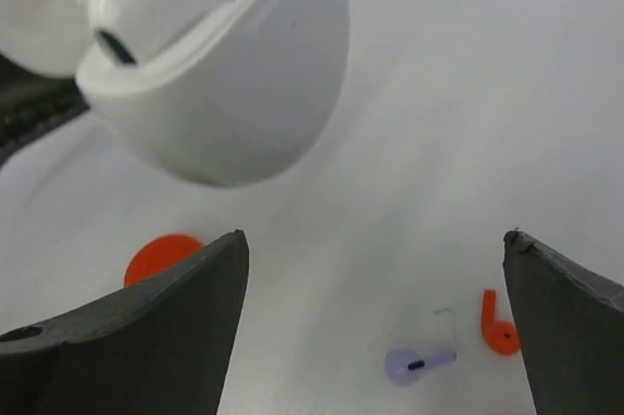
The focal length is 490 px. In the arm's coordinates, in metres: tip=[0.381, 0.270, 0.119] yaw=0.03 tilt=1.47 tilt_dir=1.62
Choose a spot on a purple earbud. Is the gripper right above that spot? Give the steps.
Purple earbud: pixel (404, 365)
Going straight down, the gripper lands at: (375, 240)
Error right in the image ≈ -0.004 m
Error up in the image ≈ -0.015 m
Image right, in the arm's axes = (cos(yaw), sin(yaw)) = (cos(0.03), sin(0.03)) = (1.000, 0.030)
Image up, in the arm's axes = (-sin(yaw), cos(yaw)) = (-0.030, 1.000)
Move = error right * image right + error up * image up = -0.004 * (1.000, 0.030) + (-0.015) * (-0.030, 1.000) = (-0.004, -0.015) m
New position = tip + move = (0.381, 0.270) + (-0.004, -0.015) = (0.377, 0.255) m
Length of the move = sqrt((-0.004)^2 + (-0.015)^2) = 0.016 m
Lined up (within 0.02 m)? 0.016 < 0.02, so yes
